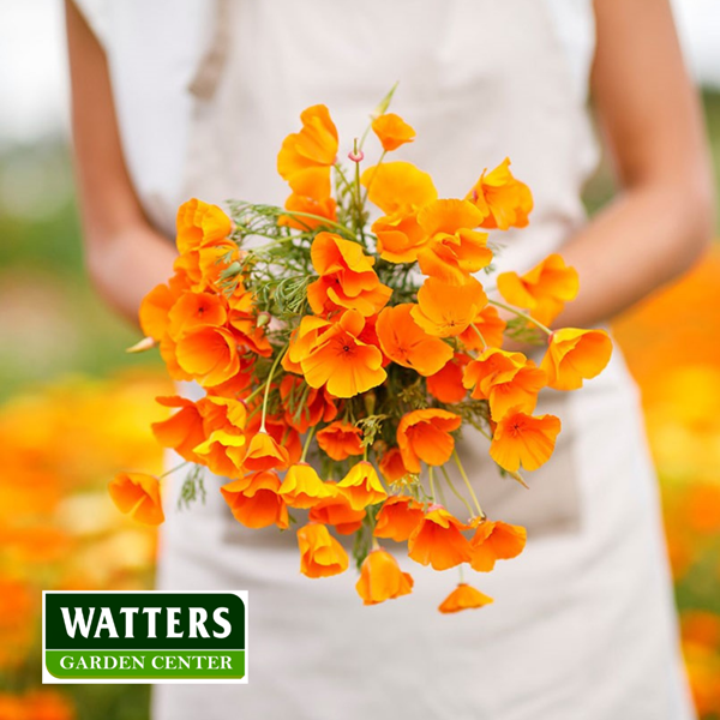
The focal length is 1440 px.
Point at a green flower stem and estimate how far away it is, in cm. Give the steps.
Pixel: (268, 385)
Edges: (259, 431), (286, 345)
Apparent size = sqrt((286 - 259)^2 + (431 - 345)^2) = 90 px
Actual size: about 6.1 cm
Distance from the camera = focal length * actual size / apparent size = 1440 * 6.1 / 90 = 97.6 cm
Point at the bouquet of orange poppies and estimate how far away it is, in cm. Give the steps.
Pixel: (359, 360)
Edges: (327, 108), (388, 598)
Apparent size = sqrt((388 - 327)^2 + (598 - 108)^2) = 494 px
Actual size: about 32.8 cm
Distance from the camera = focal length * actual size / apparent size = 1440 * 32.8 / 494 = 95.6 cm
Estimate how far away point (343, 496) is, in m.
0.940
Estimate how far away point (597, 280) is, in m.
1.226
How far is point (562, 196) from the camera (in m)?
1.296
